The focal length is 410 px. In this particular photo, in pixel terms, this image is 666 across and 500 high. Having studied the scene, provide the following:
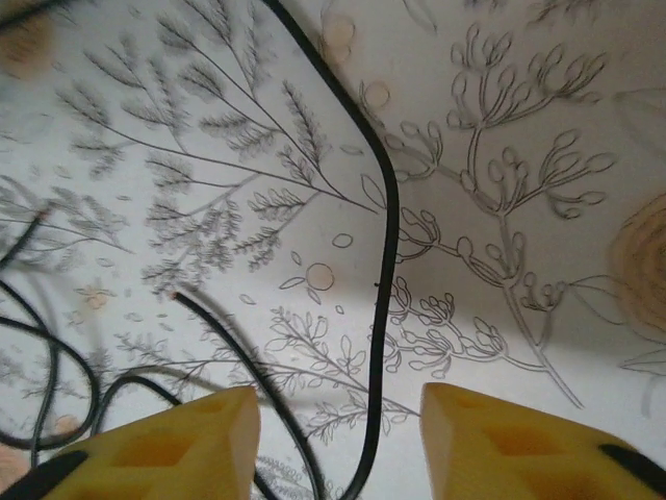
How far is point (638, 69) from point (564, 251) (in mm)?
44

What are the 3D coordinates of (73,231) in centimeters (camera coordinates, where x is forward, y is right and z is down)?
(15.5, -10.1, -0.7)

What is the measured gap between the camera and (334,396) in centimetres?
13.3

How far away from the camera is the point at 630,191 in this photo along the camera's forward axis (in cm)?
9.6

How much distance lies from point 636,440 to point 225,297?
4.97 inches

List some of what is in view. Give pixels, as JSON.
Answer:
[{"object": "black strand", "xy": [390, 260]}]

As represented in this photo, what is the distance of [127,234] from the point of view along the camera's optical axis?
0.480 feet

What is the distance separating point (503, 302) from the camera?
11.0 cm

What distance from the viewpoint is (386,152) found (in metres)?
0.111

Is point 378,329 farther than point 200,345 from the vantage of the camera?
No

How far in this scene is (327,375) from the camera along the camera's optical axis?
0.433 feet

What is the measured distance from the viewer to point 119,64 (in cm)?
13.3

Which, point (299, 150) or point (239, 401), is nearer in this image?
point (239, 401)

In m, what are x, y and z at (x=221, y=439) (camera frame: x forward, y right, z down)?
(0.067, -0.019, 0.031)

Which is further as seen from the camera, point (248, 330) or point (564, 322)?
point (248, 330)

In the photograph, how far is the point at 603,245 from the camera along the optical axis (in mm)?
100

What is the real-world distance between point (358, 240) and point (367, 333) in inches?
1.15

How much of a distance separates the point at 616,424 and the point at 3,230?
0.228 meters
